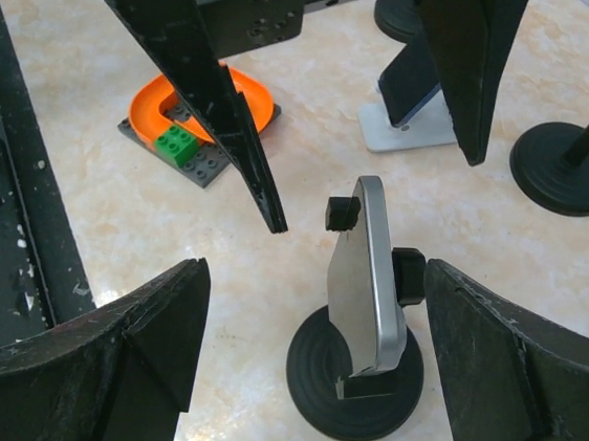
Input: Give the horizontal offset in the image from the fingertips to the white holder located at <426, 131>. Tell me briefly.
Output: Taken left-right from the claw, the white holder located at <426, 131> is located 11.4 cm right.
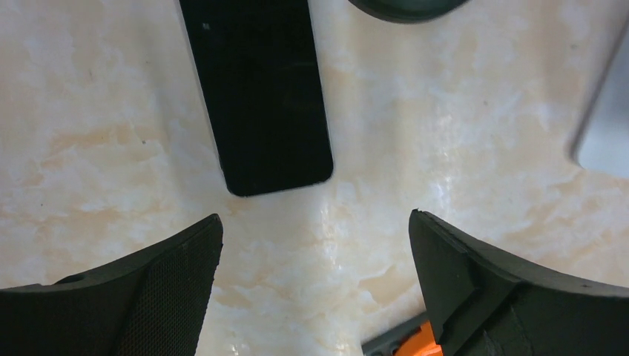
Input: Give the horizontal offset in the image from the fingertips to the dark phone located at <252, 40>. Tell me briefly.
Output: Taken left-right from the claw, the dark phone located at <252, 40> is located 3.9 cm left.
